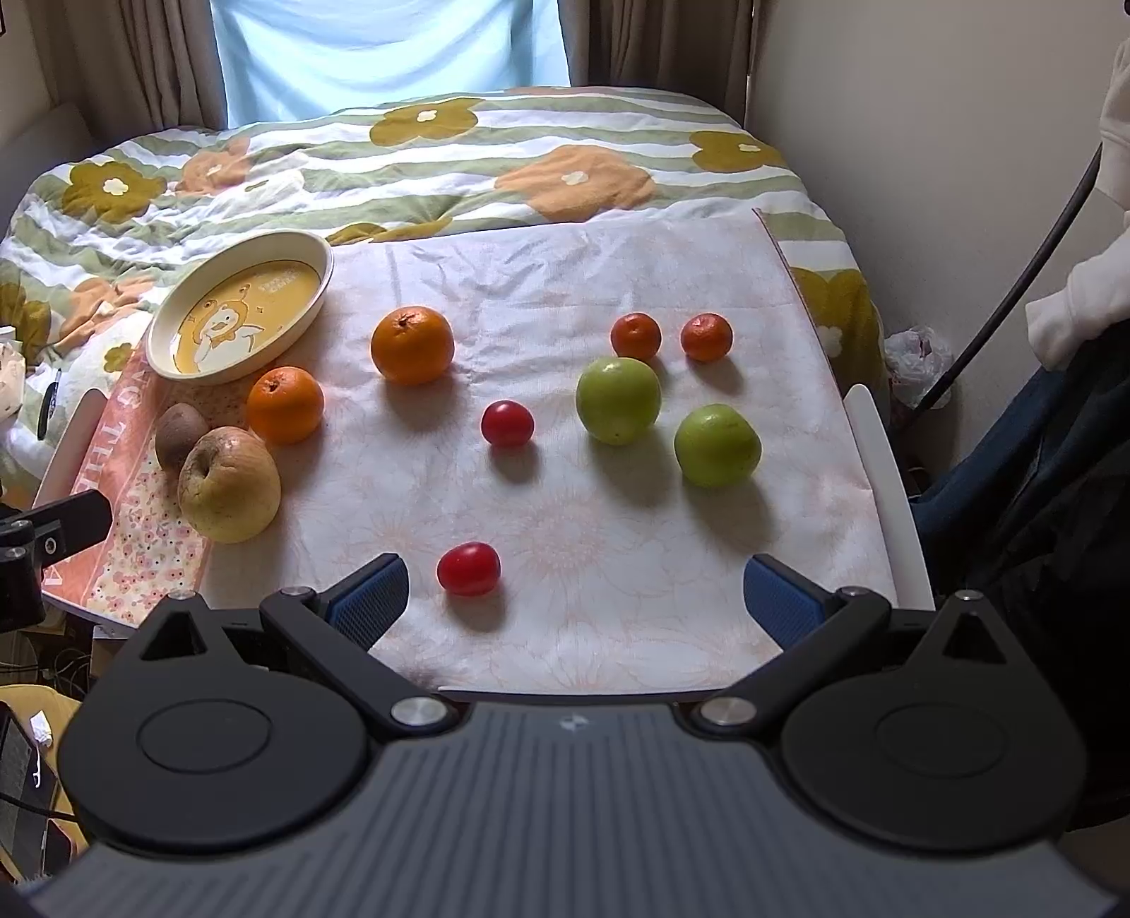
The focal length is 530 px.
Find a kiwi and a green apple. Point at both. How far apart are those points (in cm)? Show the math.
Kiwi: at (182, 425), depth: about 30.8 cm
Green apple: at (618, 390), depth: about 31.4 cm
Gap across the image: about 31.2 cm
Depth gap = 31.4 - 30.8 = 0.6 cm
Total distance = sqrt(gap across the image^2 + depth gap^2) = sqrt(31.2^2 + 0.6^2) = 31.2 cm
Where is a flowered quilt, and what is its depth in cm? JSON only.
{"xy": [480, 170], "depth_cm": 91.9}
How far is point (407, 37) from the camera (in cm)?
120.9
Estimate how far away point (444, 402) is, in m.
0.363
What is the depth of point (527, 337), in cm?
40.0
